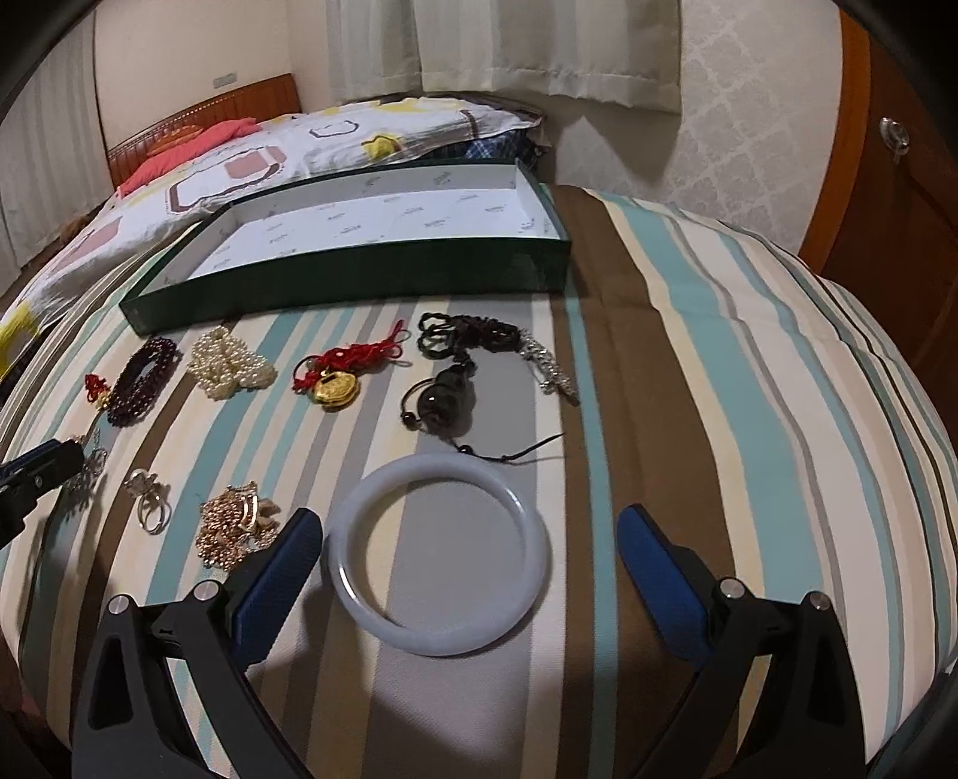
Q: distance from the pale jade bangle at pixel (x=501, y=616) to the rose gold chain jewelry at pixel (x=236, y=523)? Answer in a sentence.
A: As the crow flies, the pale jade bangle at pixel (x=501, y=616) to the rose gold chain jewelry at pixel (x=236, y=523) is 99 millimeters.
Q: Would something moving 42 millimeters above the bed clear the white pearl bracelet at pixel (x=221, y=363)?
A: Yes
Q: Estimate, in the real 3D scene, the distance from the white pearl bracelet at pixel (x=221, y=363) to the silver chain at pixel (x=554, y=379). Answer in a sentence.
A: The segment joining the white pearl bracelet at pixel (x=221, y=363) and the silver chain at pixel (x=554, y=379) has a length of 163 millimeters.
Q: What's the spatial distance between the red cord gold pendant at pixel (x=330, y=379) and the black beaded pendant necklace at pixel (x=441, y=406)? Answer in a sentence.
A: The straight-line distance between the red cord gold pendant at pixel (x=330, y=379) and the black beaded pendant necklace at pixel (x=441, y=406) is 56 millimeters.
